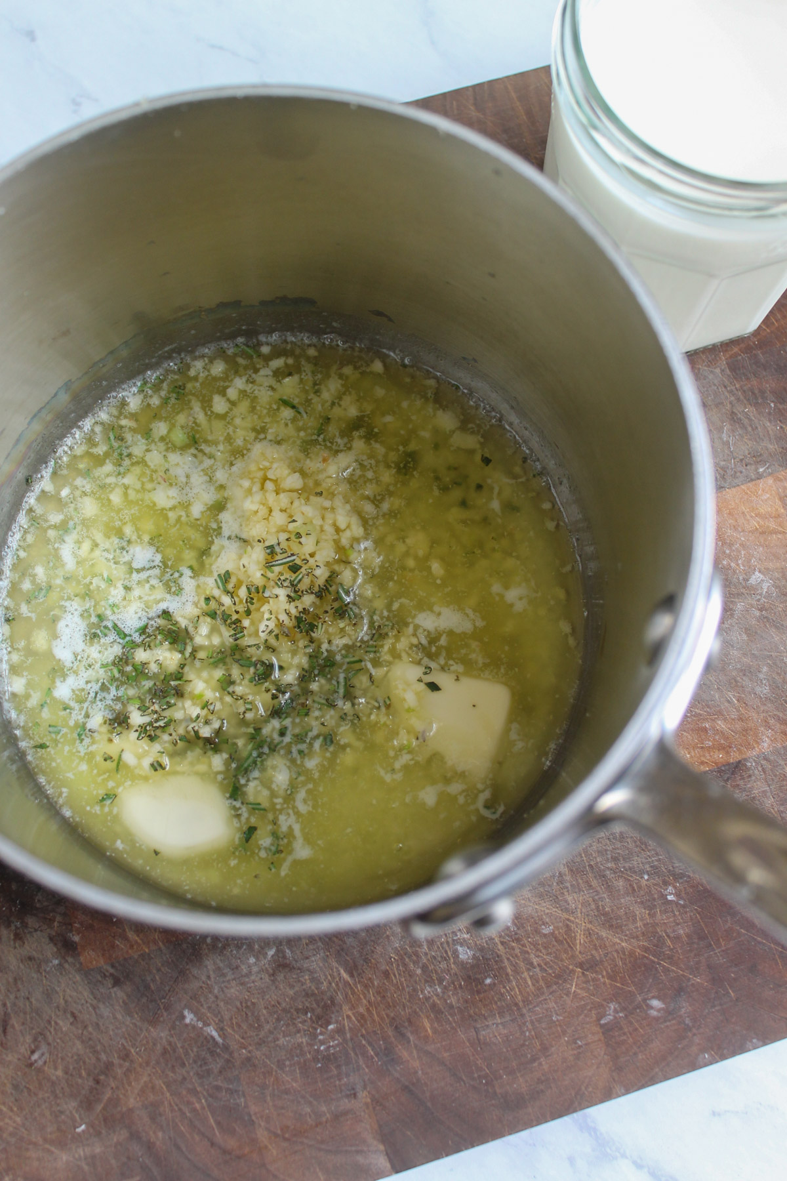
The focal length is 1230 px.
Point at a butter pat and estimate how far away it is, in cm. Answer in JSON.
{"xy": [452, 714], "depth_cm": 31.7}
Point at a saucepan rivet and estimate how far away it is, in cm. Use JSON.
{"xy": [660, 626], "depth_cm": 25.9}
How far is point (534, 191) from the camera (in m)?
0.264
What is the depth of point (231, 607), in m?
0.324
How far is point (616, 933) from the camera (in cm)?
29.5
